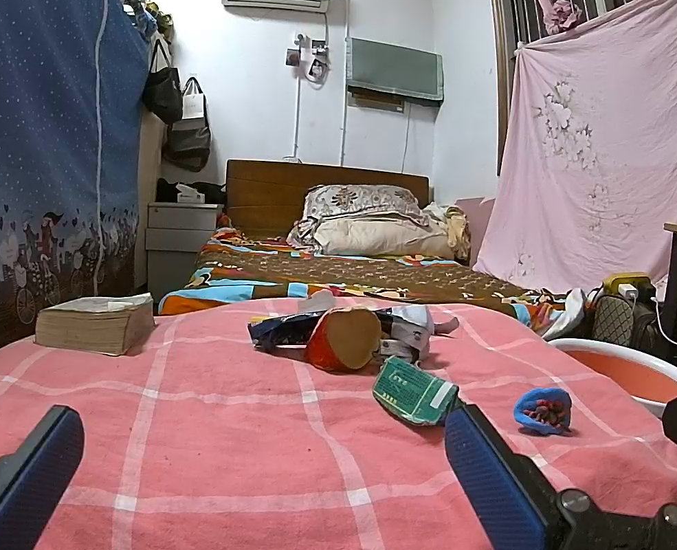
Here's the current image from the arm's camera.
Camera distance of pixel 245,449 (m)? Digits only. 0.20
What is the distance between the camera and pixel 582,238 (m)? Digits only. 1.51
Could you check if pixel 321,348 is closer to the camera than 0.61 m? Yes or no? yes
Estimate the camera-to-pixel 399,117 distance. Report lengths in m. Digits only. 2.90
